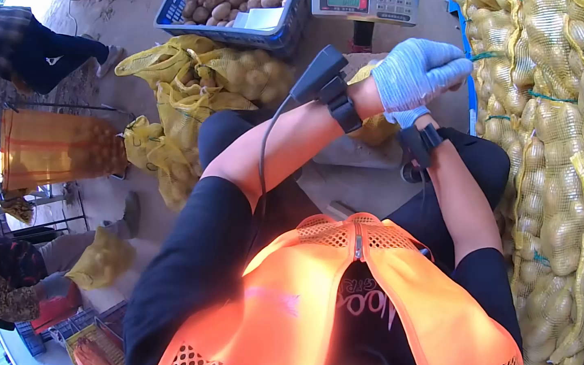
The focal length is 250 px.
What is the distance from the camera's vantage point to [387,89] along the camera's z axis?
0.228 metres

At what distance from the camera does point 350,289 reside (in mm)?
270

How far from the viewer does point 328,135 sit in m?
0.279

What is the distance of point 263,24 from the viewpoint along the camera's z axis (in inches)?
26.95

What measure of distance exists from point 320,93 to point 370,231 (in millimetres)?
192

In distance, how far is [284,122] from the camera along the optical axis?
11.07 inches

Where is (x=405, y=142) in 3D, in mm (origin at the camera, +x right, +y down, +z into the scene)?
(169, -58, 342)

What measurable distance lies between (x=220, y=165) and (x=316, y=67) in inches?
6.55

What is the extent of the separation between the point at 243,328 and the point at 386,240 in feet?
0.696

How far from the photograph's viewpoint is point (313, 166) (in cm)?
86.6

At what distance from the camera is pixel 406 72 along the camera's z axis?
210 mm

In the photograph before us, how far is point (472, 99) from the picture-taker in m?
0.644

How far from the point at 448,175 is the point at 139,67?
0.923 meters

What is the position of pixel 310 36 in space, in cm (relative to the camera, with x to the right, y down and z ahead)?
(6.0, -54.3, 81.5)

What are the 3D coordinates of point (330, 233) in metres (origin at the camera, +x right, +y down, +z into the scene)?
(0.051, 0.070, 0.335)

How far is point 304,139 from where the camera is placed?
0.283m
